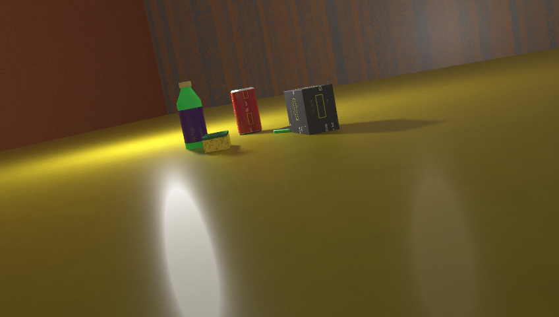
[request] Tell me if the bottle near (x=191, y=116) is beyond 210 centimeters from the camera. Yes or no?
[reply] No.
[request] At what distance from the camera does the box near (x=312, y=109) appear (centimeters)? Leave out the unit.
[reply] 111
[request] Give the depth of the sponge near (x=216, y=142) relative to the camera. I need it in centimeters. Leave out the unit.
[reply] 113
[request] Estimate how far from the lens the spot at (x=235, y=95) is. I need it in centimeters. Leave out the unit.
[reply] 139
